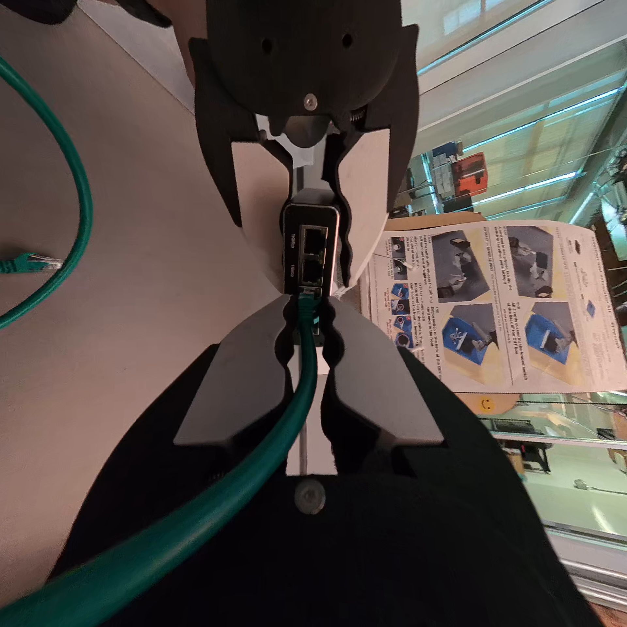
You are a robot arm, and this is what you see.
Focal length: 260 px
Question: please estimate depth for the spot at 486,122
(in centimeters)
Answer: It's about 281.6 cm away.

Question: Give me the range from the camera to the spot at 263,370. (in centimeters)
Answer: Somewhere near 8.4 cm.

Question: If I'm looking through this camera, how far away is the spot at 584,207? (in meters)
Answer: The camera is 3.989 m from the spot at 584,207.

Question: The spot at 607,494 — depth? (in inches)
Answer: Looks like 135.2 in.

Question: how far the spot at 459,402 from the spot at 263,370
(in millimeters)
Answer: Just about 58 mm.

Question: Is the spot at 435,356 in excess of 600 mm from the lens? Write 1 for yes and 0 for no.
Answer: 0

